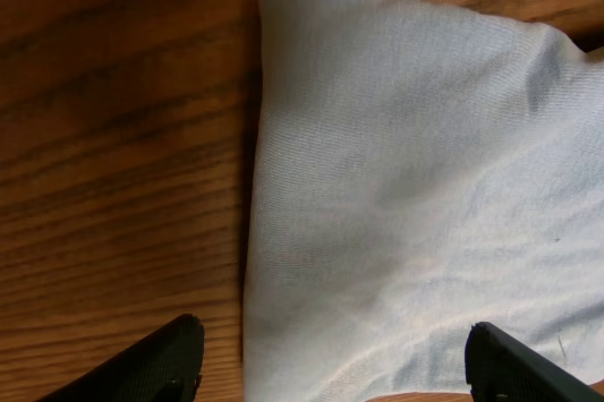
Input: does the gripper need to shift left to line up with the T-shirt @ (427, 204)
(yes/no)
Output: No.
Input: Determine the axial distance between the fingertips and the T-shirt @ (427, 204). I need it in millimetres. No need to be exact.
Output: 45
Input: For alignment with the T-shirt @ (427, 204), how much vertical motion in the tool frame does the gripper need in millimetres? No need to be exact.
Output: up by 16
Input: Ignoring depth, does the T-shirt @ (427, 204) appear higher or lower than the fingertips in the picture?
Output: Higher.
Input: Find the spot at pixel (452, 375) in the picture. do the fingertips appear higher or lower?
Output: Higher.
